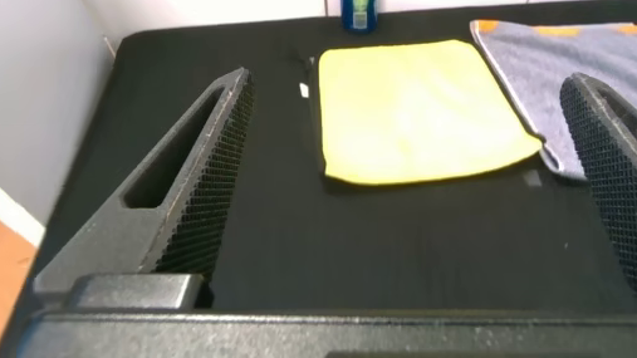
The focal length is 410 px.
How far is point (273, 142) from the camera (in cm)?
57.3
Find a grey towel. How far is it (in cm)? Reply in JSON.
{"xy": [535, 55], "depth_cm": 71.6}
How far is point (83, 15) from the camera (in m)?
0.64
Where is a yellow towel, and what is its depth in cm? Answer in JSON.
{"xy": [421, 124], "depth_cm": 59.1}
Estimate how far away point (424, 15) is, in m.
0.78
